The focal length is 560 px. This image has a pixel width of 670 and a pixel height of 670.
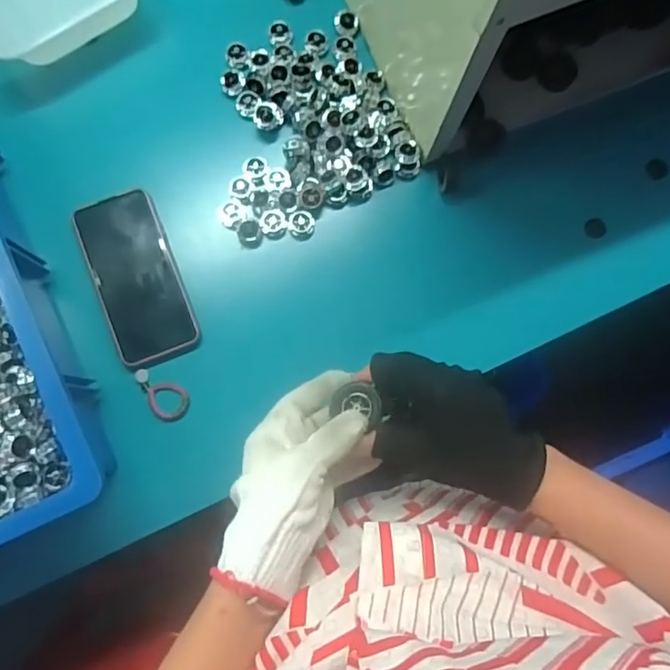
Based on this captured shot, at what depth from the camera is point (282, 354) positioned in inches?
23.74

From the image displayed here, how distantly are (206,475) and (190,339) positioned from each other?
14.1 cm

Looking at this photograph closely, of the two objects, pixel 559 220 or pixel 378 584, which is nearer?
pixel 378 584

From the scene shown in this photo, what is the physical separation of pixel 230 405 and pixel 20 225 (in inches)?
11.27

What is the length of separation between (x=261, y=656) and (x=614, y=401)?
37.92 inches

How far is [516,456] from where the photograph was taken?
36.8cm

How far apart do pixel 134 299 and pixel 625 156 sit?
1.770 ft

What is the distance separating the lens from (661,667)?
230 mm

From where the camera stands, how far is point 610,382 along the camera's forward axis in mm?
1093

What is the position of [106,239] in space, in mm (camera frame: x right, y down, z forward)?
(-229, -95, 562)

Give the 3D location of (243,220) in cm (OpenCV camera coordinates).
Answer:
(-9.4, -11.7, 57.4)

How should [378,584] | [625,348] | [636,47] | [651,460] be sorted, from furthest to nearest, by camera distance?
[625,348], [651,460], [636,47], [378,584]

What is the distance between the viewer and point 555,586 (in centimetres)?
35.0

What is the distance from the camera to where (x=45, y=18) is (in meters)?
0.611

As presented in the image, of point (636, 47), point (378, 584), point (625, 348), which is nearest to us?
point (378, 584)

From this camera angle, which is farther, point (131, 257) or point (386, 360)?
point (131, 257)

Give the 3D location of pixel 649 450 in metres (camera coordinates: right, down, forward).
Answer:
(0.558, 0.205, 1.000)

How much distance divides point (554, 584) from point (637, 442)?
0.875 m

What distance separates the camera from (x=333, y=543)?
400mm

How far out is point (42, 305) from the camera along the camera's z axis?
554mm

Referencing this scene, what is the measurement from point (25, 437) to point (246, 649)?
0.252 m

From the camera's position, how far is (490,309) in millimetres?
610
